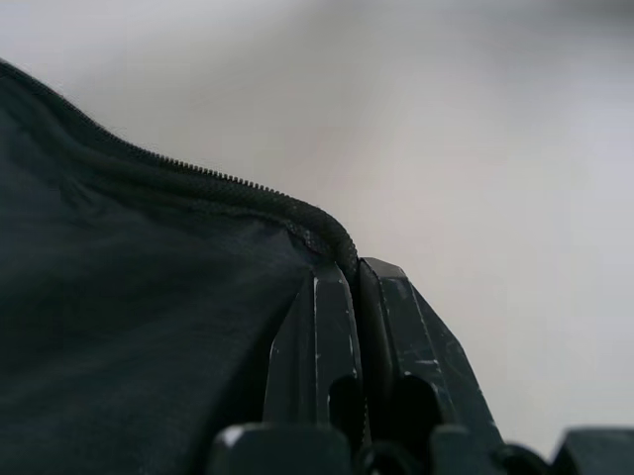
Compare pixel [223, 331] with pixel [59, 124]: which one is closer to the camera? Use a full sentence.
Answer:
When pixel [223, 331] and pixel [59, 124] are compared by distance to the camera, the closer is pixel [223, 331].
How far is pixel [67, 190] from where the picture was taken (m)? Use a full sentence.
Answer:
Pixel [67, 190] appears at a camera distance of 0.123 m.
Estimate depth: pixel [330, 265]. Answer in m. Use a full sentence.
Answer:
The range from the camera to pixel [330, 265] is 0.089 m.
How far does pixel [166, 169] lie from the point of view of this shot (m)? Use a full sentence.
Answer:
The estimated depth of pixel [166, 169] from the camera is 0.117 m.
